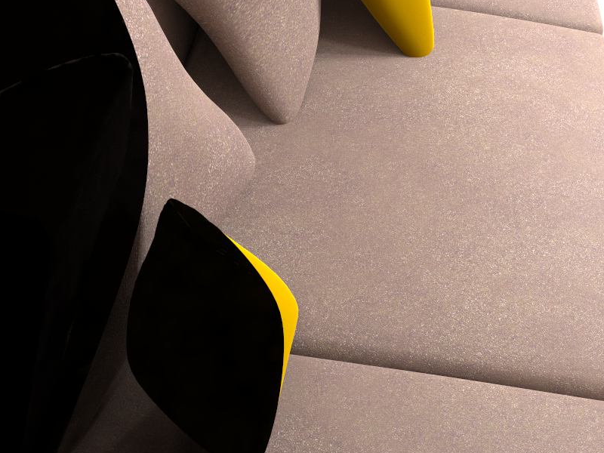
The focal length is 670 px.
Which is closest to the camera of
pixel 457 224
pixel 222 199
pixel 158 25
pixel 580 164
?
pixel 158 25

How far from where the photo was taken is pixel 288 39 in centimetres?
127

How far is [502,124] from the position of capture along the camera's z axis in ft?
4.38

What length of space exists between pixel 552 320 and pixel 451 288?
17 centimetres

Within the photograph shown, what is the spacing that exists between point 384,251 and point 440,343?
18cm

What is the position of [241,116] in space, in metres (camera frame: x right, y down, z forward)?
(-0.12, -0.22, 1.32)

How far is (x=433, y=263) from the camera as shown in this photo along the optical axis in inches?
44.2

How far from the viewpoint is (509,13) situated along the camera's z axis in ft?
5.44

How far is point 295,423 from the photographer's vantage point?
3.06ft

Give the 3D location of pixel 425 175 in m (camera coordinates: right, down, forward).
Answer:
(0.23, -0.09, 1.23)

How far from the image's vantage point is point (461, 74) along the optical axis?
143 centimetres

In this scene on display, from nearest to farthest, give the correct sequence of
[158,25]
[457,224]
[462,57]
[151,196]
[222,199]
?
[151,196] < [158,25] < [222,199] < [457,224] < [462,57]

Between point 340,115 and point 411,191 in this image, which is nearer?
point 411,191

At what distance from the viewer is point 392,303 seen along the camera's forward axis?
1.08 m

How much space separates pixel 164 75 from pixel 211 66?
0.52m

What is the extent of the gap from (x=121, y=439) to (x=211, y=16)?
71 cm

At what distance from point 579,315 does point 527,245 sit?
15 cm

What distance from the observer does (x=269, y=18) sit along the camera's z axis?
1.22 metres

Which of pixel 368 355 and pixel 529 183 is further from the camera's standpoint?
pixel 529 183

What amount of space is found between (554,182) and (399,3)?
48 centimetres

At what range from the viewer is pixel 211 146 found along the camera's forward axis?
1.02 meters

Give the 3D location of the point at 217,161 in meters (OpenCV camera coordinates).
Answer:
(-0.13, -0.10, 1.05)
